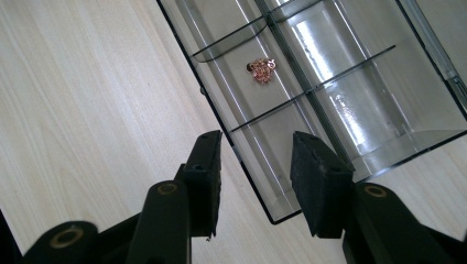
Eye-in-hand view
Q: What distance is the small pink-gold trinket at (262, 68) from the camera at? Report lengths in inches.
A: 7.2 in.
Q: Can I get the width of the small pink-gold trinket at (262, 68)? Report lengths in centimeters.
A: 1.9 cm.
